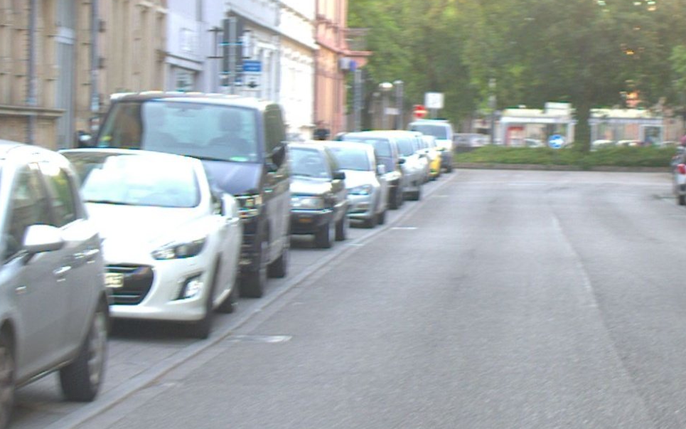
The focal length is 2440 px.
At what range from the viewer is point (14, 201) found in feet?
41.9

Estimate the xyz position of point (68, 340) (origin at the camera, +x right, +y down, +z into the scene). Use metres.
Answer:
(-1.40, 0.64, 12.43)

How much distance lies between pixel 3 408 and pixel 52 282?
3.24ft

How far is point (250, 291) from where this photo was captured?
2046cm

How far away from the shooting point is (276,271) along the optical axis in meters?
23.0

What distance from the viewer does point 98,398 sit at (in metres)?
13.9

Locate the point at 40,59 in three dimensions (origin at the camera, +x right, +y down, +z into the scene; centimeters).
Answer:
(-443, -226, 3557)

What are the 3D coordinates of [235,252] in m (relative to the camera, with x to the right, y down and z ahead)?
(-0.82, 0.29, 18.67)

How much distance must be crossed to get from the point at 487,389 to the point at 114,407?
2.64 metres

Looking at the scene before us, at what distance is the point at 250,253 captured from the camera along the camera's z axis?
64.0ft

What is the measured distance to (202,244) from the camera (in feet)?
60.6

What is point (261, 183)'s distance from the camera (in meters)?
23.0

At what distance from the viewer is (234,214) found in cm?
1929

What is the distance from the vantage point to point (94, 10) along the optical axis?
40491 millimetres

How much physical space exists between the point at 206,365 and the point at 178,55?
1255 inches

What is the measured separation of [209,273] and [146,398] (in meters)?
3.72
